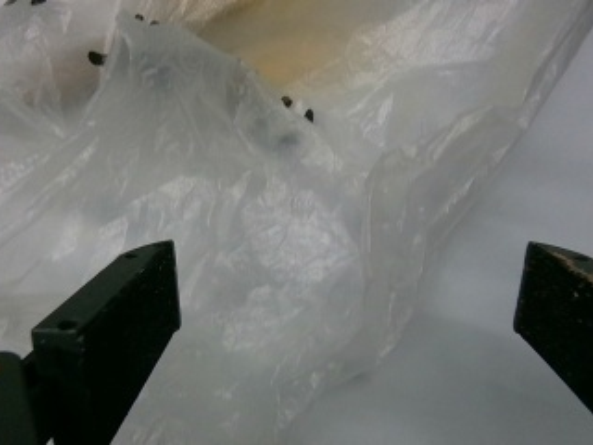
Q1. Distance, pixel column 119, row 269 to pixel column 75, row 379?
(1) 1.0cm
(2) 2.3cm
(3) 10.7cm
(4) 4.9cm
A1. (2)

Q2. How long would a straight line from pixel column 443, row 340 to pixel column 588, row 266 be?
(1) 3.9cm
(2) 6.6cm
A2. (2)

Q3. How far does the camera sit from pixel column 104, row 349?
(1) 13.7cm
(2) 6.8cm
A3. (2)

Q4. What's the distance from my viewpoint to pixel column 588, row 266?
(1) 4.9cm
(2) 7.2cm
A4. (2)

Q5. How far does pixel column 119, row 269 lie from the point of view of this shot?
(1) 16.1cm
(2) 7.9cm
A5. (2)

Q6. How much distance separates the camera from pixel column 132, row 390?
(1) 7.7cm
(2) 3.8cm
A6. (1)

Q7. Pixel column 75, row 379 and pixel column 443, row 340: which is further from the camera?
(1) pixel column 75, row 379
(2) pixel column 443, row 340
A7. (2)

